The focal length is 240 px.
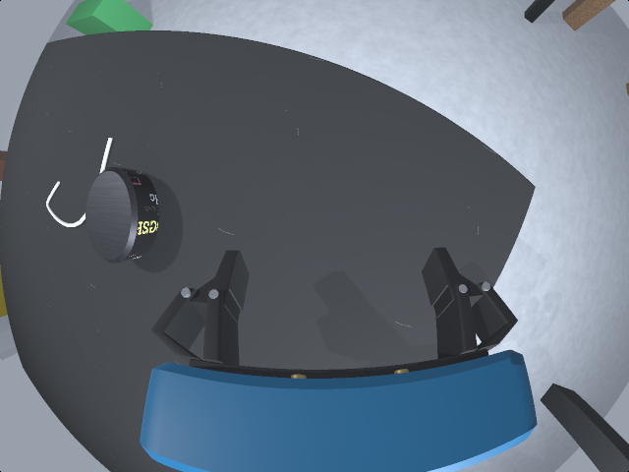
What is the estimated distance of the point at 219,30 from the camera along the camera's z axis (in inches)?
33.90

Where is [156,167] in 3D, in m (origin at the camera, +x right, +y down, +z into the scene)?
(-0.142, -0.061, 0.182)

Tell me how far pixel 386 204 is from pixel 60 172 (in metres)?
0.421

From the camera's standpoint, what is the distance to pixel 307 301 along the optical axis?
0.586 ft

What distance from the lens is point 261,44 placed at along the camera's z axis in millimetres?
161

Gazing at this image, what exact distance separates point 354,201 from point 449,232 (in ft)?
0.248

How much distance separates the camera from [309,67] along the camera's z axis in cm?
16.0

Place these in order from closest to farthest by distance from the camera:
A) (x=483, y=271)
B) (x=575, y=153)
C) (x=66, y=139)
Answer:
(x=483, y=271), (x=66, y=139), (x=575, y=153)

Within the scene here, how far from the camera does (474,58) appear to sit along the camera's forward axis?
74.8cm

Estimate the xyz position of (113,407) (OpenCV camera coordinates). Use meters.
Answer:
(-0.346, 0.295, 0.242)

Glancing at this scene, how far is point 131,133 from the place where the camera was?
18.2 centimetres

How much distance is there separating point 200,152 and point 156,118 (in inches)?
2.78

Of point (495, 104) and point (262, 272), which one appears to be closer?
point (262, 272)

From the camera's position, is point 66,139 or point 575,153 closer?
point 66,139

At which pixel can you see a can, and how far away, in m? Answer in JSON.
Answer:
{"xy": [122, 214], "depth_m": 0.153}

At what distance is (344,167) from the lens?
16.6cm

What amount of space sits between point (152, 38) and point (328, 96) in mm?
231

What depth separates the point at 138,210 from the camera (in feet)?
0.508
